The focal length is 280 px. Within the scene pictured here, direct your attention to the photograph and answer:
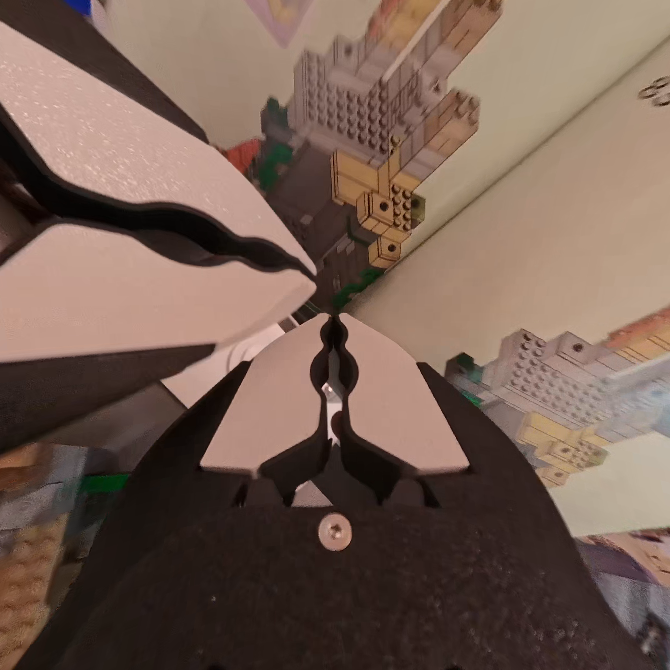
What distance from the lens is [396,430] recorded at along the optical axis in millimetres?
72

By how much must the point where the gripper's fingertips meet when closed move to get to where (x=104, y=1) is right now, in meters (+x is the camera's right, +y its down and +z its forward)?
(-0.341, -0.484, 0.271)

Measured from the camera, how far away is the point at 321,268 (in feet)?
0.456

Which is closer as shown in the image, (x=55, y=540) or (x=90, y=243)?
(x=90, y=243)

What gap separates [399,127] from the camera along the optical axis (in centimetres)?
10.8

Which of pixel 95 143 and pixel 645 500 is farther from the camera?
pixel 645 500

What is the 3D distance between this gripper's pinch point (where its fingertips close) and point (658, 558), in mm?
323

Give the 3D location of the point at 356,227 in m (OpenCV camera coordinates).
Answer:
(0.010, -0.048, 0.127)

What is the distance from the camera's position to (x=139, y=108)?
67 millimetres

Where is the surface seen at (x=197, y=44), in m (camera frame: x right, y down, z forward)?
(-0.064, -0.135, 0.131)

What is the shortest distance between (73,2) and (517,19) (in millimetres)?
557

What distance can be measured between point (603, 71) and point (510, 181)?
0.036m

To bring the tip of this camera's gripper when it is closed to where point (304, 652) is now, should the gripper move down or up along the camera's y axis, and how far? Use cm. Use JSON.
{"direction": "down", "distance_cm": 5.1}

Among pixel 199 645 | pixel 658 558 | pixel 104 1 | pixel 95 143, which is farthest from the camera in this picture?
pixel 104 1

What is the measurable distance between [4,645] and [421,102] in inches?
11.08

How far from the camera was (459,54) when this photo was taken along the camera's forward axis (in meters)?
0.095

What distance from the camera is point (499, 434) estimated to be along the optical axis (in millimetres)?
71

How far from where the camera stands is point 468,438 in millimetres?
70

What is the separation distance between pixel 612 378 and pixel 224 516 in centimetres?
12.7

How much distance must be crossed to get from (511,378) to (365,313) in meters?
0.063

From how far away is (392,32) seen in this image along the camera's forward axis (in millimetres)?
100

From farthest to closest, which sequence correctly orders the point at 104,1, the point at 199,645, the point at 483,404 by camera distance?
1. the point at 104,1
2. the point at 483,404
3. the point at 199,645

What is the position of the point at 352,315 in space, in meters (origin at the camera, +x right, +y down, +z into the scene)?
(0.009, -0.010, 0.138)

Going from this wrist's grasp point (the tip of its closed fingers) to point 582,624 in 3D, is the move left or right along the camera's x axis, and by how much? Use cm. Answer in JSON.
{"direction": "right", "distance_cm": 3.5}

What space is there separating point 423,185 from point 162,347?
109 millimetres

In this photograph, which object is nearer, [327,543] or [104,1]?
[327,543]

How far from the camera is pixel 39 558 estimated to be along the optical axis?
13.4 centimetres
